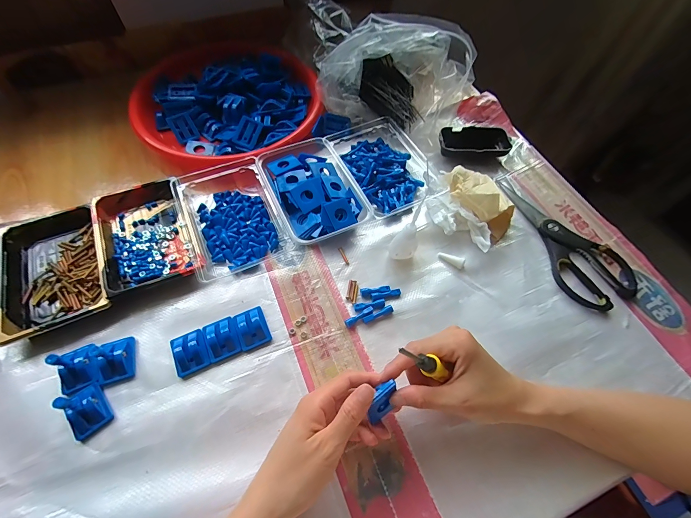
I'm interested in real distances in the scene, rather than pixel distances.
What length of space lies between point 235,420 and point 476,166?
488 mm

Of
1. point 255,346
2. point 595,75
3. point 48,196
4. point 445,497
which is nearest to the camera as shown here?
point 445,497

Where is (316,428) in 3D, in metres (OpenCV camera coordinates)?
(-0.024, 0.140, 0.264)

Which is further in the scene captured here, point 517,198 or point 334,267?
point 517,198

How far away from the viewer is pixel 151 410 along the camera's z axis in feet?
1.075

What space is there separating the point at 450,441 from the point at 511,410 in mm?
72

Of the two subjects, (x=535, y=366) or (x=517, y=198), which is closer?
(x=535, y=366)

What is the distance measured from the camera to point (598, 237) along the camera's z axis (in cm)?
45.2

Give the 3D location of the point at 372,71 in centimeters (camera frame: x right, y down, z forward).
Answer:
(4.5, -31.2, 53.3)

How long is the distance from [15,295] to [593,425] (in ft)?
2.047

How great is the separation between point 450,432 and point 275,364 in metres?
0.195

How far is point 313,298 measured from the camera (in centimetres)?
39.0

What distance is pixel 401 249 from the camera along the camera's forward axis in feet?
1.327

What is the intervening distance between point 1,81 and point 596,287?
0.983 m

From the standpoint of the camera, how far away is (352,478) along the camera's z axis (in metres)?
0.303

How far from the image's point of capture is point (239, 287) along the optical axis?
0.400 meters

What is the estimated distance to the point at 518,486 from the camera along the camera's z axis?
307 millimetres

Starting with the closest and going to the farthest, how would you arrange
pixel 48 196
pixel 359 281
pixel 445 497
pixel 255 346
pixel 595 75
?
pixel 445 497 → pixel 255 346 → pixel 359 281 → pixel 48 196 → pixel 595 75

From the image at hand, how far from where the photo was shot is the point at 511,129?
21.83 inches

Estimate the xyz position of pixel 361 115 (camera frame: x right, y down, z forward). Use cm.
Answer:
(2.8, -24.3, 54.4)

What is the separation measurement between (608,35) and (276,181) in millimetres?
1227

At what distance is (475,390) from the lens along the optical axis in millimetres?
281

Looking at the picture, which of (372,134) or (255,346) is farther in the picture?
(372,134)
